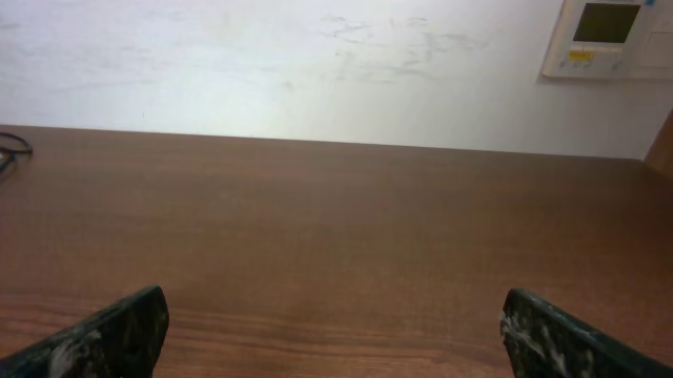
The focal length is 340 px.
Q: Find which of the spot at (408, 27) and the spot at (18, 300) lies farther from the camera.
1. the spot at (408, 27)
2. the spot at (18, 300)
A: 1
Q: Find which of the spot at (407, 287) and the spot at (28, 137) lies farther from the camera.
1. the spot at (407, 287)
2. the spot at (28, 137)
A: 2
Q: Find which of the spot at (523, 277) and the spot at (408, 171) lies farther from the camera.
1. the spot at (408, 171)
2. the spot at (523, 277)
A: 1
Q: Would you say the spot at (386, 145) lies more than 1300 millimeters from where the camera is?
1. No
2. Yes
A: 1
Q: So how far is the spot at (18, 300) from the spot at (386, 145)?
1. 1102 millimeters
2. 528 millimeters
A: 2
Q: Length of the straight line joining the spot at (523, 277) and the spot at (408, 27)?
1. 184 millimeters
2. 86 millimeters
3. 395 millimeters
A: 3
